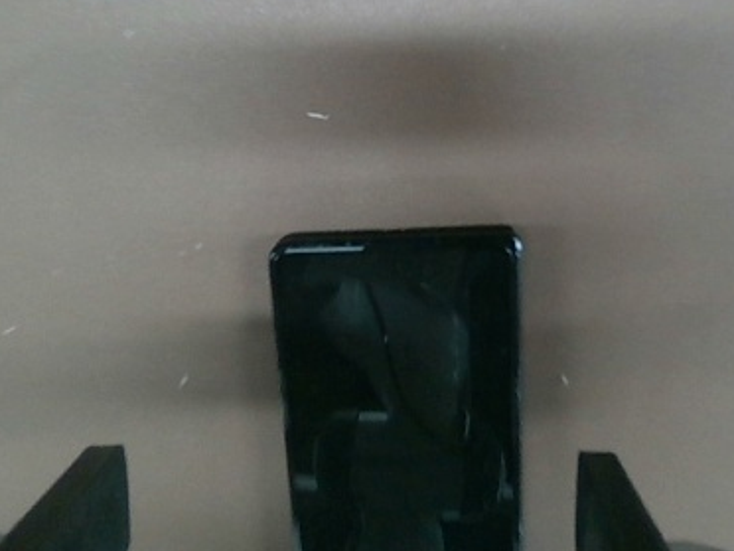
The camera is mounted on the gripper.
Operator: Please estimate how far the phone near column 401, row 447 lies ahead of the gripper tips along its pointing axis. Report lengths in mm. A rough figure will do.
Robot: 55
